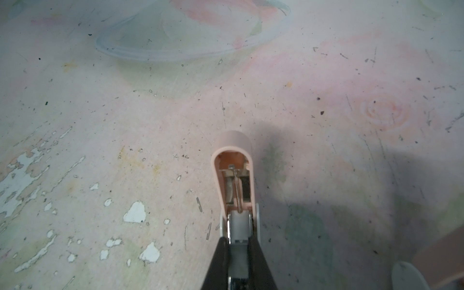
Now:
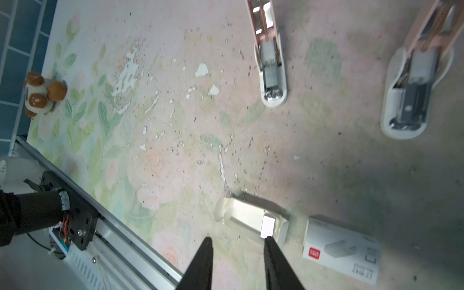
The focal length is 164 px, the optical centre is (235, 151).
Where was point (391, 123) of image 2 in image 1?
out of view
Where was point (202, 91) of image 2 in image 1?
[130, 251]
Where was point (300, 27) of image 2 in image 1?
[275, 184]
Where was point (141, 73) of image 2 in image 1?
[33, 194]
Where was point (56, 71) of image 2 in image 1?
out of view
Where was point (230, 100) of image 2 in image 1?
[176, 278]
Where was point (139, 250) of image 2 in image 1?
out of view
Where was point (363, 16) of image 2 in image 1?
[346, 190]
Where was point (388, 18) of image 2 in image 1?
[373, 199]
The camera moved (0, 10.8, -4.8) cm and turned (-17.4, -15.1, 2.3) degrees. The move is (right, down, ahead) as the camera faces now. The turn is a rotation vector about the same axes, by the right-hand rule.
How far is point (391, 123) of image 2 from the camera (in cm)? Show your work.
In image 1: out of view, so can't triangulate
Depth by eye ≈ 13.6 cm
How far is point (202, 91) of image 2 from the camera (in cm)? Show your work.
In image 1: (130, 251)
Lens distortion: small, but non-square pixels can throw off triangulation
Depth by eye ≈ 21.9 cm
